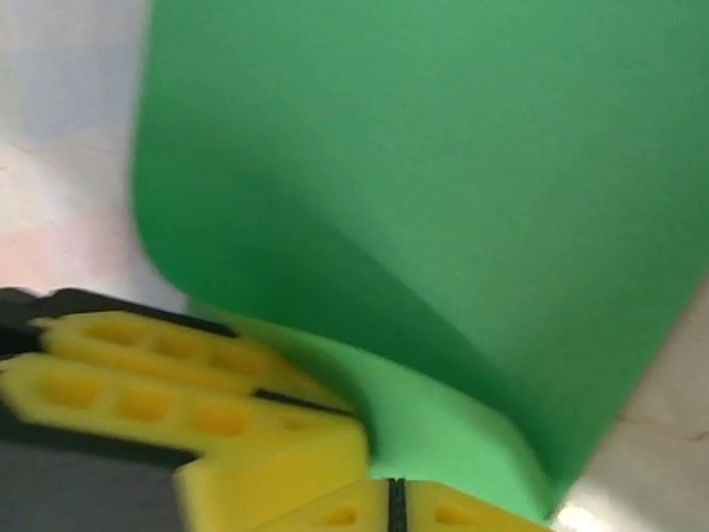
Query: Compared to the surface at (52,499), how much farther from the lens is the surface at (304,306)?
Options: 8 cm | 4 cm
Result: 4 cm
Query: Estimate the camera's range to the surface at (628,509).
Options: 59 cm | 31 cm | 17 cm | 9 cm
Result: 9 cm
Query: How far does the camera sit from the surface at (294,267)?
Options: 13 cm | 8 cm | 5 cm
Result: 13 cm
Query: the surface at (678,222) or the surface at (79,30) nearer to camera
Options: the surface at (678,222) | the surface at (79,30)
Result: the surface at (678,222)
